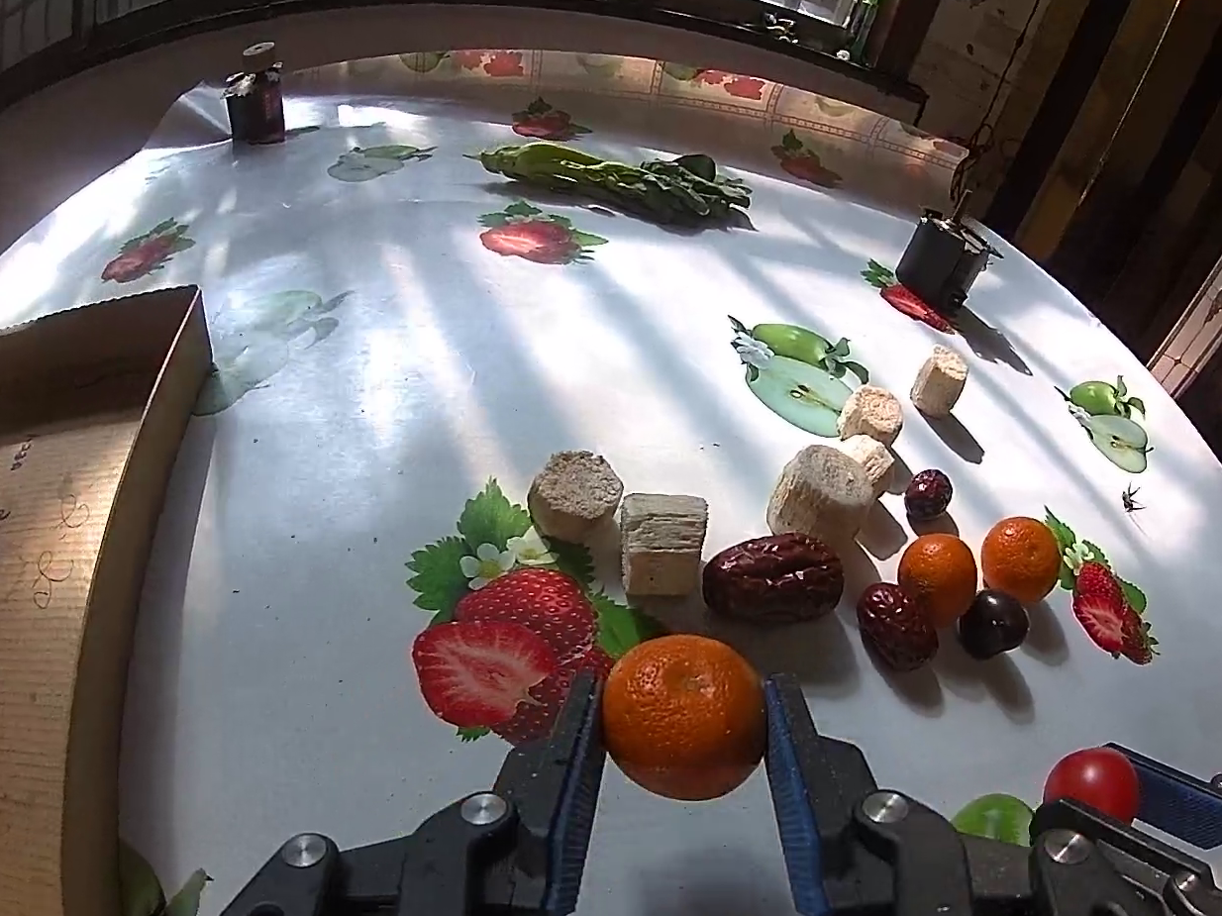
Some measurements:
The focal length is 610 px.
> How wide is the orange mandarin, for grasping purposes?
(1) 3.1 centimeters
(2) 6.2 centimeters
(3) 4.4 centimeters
1
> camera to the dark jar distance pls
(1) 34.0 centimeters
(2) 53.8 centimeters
1
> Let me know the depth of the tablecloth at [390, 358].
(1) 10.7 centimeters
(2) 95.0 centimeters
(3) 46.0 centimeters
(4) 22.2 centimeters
4
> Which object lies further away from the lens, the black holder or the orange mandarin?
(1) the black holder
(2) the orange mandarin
1
